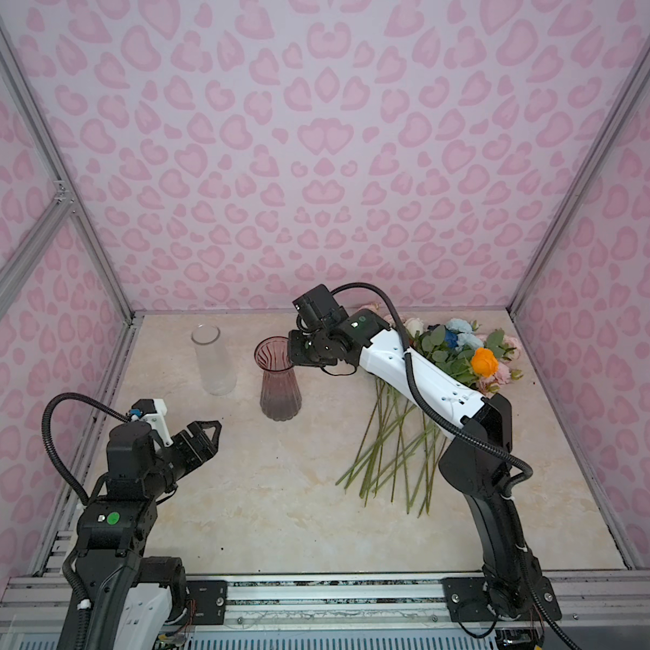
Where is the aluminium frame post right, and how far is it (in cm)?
(549, 247), 106.6 cm
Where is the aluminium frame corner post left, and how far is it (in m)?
(30, 111), 0.807 m
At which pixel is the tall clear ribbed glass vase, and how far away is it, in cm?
(205, 334), 92.1 cm
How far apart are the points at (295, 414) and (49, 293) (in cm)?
63.1
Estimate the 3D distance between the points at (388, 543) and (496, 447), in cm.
37.6
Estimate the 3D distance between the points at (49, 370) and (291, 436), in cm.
56.9
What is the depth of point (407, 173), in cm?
95.1
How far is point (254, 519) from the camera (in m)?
0.848
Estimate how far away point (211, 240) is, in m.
1.083
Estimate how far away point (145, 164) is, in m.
0.932
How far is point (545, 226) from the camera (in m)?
1.061
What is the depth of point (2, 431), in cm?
77.1
